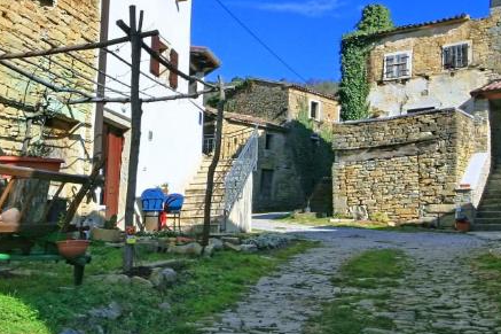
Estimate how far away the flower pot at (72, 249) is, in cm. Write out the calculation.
Edges: (56, 245), (89, 245)
Actual size ≈ 29.2 cm
Size in pixels = 89 - 56 = 33 px
Focal length ≈ 710 px
Depth = focal length * actual size / size in pixels = 710 * 29.2 / 33 = 628.2 cm
